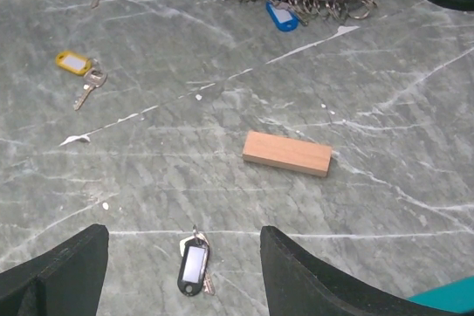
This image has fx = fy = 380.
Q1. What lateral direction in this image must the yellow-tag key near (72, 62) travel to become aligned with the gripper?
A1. Right.

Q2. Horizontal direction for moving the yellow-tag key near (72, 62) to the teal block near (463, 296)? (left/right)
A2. Right.

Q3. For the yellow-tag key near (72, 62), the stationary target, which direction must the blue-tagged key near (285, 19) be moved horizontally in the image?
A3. Left.

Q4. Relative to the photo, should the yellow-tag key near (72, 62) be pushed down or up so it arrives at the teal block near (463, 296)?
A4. Down.

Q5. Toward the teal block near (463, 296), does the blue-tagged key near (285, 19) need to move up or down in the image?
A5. Down.

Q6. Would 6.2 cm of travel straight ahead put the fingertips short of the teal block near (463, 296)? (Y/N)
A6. N.

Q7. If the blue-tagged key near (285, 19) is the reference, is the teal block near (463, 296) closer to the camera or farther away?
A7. Closer.

